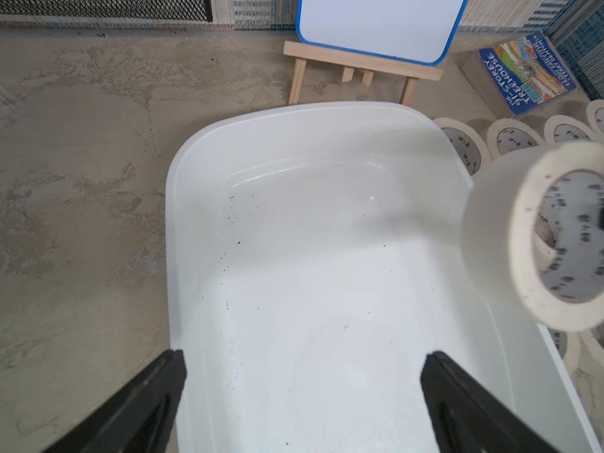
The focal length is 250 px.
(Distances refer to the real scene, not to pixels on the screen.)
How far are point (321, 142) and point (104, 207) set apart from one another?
0.275m

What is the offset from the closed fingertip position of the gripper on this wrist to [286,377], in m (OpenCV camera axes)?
(-0.019, 0.102, 0.178)

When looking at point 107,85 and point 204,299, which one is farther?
point 107,85

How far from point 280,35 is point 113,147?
12.73 inches

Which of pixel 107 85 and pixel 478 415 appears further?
pixel 107 85

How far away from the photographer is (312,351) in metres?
0.286

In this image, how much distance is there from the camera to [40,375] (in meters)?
0.252

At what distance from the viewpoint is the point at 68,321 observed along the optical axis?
10.58 inches

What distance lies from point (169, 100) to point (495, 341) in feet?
1.641

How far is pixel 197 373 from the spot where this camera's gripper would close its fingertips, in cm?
16.6

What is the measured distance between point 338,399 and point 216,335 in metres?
0.146

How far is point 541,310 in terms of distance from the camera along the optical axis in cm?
14.3

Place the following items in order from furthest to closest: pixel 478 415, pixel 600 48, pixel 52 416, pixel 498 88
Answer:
1. pixel 600 48
2. pixel 498 88
3. pixel 52 416
4. pixel 478 415

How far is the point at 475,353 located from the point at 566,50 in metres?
0.766

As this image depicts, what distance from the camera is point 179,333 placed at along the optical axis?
199mm

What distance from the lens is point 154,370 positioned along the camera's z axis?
80mm

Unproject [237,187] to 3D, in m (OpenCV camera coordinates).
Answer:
(-0.084, -0.048, 0.335)

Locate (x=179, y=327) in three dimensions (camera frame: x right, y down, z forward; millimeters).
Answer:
(-95, 73, 201)

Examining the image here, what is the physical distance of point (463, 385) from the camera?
0.077 meters

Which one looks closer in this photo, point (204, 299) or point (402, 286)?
point (204, 299)

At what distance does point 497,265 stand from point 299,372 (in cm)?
21.6

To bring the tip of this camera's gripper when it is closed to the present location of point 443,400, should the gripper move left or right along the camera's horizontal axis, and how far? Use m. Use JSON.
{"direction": "right", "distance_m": 0.044}

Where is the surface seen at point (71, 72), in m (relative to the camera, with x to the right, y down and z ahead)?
(-0.326, -0.205, 0.360)

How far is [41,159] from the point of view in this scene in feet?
1.038

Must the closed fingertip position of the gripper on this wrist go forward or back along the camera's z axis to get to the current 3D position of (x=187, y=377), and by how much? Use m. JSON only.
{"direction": "forward", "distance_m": 0.096}

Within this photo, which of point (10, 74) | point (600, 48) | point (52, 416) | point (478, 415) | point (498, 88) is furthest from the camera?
point (600, 48)

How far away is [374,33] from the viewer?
1.038 feet
